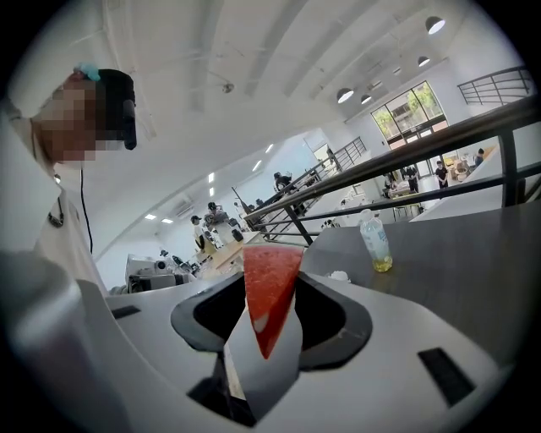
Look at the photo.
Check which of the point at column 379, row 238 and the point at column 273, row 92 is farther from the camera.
point at column 273, row 92
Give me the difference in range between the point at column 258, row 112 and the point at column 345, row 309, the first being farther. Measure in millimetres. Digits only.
2674
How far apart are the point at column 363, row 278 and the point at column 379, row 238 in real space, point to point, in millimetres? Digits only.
156
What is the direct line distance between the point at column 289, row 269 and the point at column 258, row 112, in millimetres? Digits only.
3665
